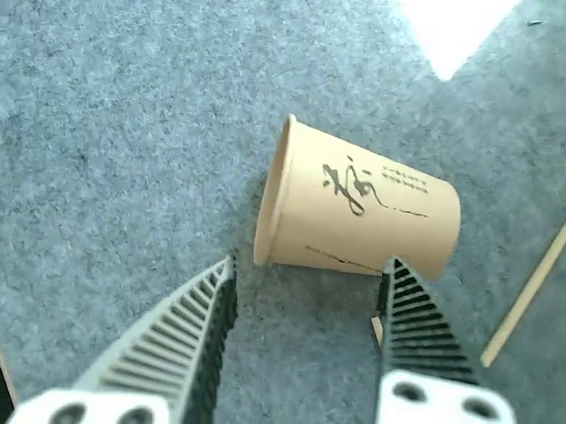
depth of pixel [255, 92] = 21.0 centimeters.
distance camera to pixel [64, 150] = 20.4 centimeters.
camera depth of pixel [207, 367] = 9.3 centimeters.
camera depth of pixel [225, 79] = 20.8 centimeters.
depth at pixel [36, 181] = 20.4 centimeters.
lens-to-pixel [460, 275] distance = 22.0 centimeters.
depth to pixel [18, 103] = 20.2 centimeters.
